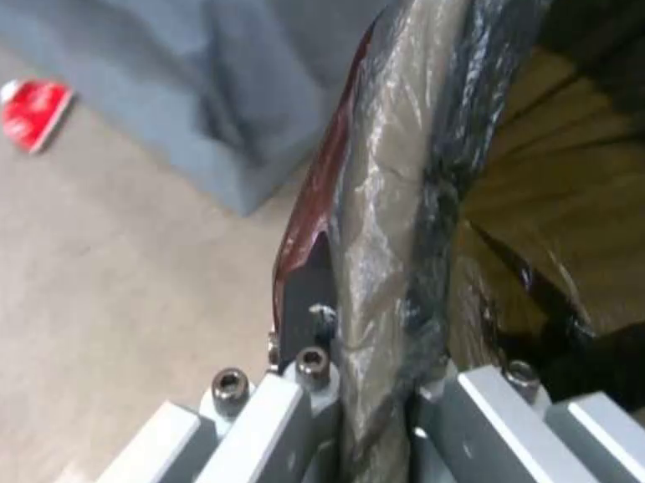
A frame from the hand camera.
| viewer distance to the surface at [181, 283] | 56.8 centimeters |
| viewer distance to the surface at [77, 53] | 73.5 centimeters |
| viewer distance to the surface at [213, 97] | 44.3 centimeters |
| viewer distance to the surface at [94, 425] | 45.5 centimeters |
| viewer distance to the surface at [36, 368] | 50.1 centimeters |
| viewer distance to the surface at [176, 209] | 65.5 centimeters |
